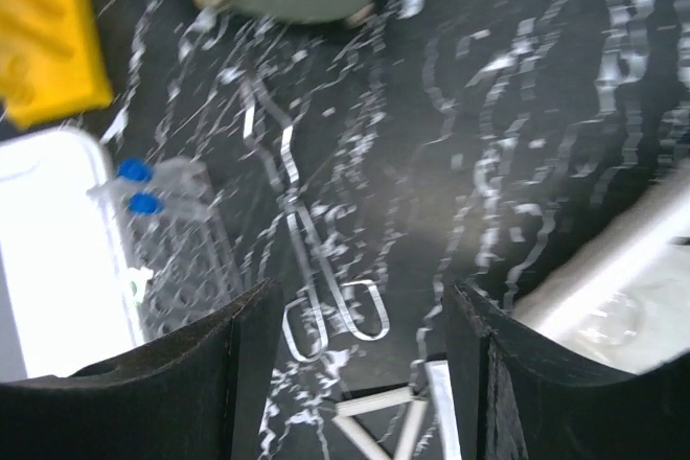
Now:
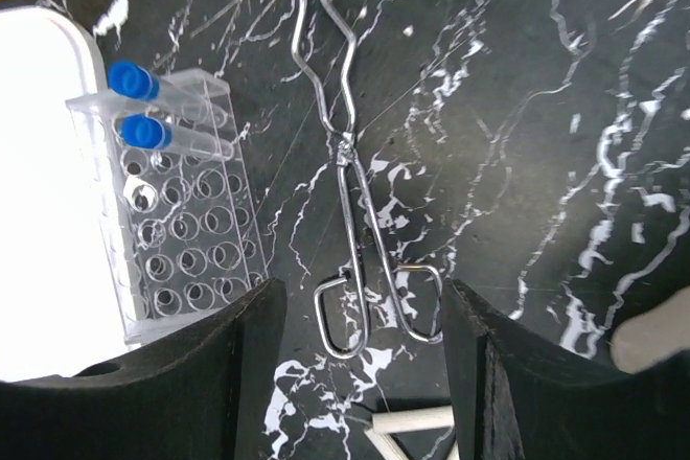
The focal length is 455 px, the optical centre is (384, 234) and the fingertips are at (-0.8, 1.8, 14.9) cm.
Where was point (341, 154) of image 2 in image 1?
[289, 206]
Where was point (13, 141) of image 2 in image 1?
[45, 224]
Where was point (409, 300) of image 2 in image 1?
[356, 308]
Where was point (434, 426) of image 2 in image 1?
[385, 405]
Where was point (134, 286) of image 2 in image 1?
[142, 322]
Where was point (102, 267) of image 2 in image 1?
[118, 311]
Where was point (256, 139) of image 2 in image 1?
[228, 202]
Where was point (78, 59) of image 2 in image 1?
[92, 161]
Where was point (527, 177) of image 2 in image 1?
[429, 204]
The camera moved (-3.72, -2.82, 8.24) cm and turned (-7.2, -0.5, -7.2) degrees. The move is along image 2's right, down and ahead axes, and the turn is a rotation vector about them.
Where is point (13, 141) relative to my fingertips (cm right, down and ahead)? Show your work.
Match in image 1: (45, 224)
Lens distortion: small
With the camera's turn undone = (45, 224) rotated by (7.2, 0.5, 7.2) degrees = (53, 124)
Parallax in x = 53 − 13 = 40 px
Pixels from centre = 53 − 384 = -331 px
Depth = (focal length × move right − pixels from centre × move ahead) / parallax = (455 × (-3.72) − (-331) × 8.24) / 40 = (-1692.6 − (-2727.44)) / 40 = 1034.84 / 40 = 25.9 cm
Right of the camera ≈ -21.5 cm
Down from the camera ≈ -5.4 cm
From the fingertips = (right, down, depth) − fingertips = (-21.5, -5.4, 25.9) − (-0.8, 1.8, 14.9) = (-20.7, -7.2, 11.0) cm
If I closed now, would that point be between the fingertips? no
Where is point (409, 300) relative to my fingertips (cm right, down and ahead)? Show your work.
Match in image 1: (356, 308)
Lens distortion: small
With the camera's turn undone = (356, 308) rotated by (7.2, 0.5, 7.2) degrees = (355, 247)
Parallax in x = 355 − 409 = -54 px
Pixels from centre = 355 − 384 = -29 px
Depth = (focal length × move right − pixels from centre × move ahead) / parallax = (455 × (-3.72) − (-29) × 8.24) / (-54) = (-1692.6 − (-238.96)) / (-54) = -1453.64 / (-54) = 26.9 cm
Right of the camera = (x − centre x) × depth / focal length = (409 − 384) × 26.9 / 455 = 1.5 cm
Down from the camera = (y − centre y) × depth / focal length = (300 − 234) × 26.9 / 455 = 3.9 cm
From the fingertips = (right, down, depth) − fingertips = (1.5, 3.9, 26.9) − (-0.8, 1.8, 14.9) = (2.3, 2.1, 12.0) cm
If I closed now, would that point be between the fingertips? no
